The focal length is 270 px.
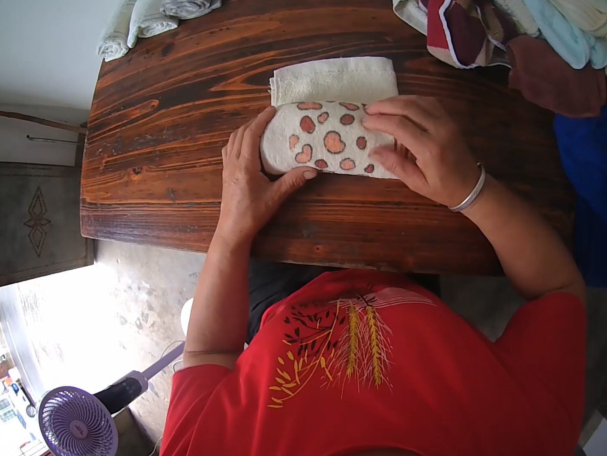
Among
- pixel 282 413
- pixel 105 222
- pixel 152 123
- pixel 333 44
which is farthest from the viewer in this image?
pixel 105 222

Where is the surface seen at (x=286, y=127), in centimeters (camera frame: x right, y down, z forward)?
(-1.8, -10.5, 26.3)

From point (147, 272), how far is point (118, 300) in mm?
491

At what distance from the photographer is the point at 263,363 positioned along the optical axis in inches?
9.05

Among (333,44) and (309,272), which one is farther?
(309,272)

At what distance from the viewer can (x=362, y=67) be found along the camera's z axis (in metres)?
0.290

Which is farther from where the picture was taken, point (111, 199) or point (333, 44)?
point (111, 199)

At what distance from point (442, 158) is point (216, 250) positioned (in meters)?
0.267

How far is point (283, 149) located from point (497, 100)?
12.02 inches

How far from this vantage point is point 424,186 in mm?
237

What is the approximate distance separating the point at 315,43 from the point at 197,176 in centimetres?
25.7

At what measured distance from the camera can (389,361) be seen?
21.0cm

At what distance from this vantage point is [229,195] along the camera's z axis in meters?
0.290

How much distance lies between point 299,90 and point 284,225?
0.178m

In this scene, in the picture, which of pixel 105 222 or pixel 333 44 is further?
pixel 105 222

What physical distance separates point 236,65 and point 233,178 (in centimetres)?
19.6

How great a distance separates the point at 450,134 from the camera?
211mm

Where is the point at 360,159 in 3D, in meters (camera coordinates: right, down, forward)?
(0.058, -0.070, 0.261)

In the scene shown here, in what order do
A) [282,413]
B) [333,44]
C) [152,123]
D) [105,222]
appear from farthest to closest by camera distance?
[105,222], [152,123], [333,44], [282,413]

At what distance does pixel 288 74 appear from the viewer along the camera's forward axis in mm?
310

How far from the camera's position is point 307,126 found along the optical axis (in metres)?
0.256

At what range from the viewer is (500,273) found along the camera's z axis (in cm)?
27.7

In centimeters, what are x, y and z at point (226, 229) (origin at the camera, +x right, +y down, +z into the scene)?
(-9.0, 0.2, 29.9)
